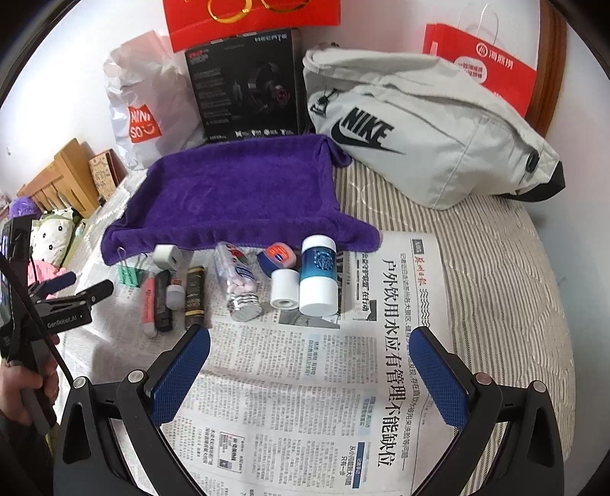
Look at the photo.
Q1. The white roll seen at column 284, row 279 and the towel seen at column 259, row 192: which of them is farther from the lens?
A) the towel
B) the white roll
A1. A) the towel

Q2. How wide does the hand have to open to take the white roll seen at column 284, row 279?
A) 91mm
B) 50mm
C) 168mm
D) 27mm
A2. D) 27mm

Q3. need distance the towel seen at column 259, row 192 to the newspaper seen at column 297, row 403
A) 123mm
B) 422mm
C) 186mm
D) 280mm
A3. D) 280mm

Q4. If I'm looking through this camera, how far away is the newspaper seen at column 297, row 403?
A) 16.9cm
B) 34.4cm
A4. A) 16.9cm

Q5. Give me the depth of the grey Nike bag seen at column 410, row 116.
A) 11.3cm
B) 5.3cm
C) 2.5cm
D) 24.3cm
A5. D) 24.3cm

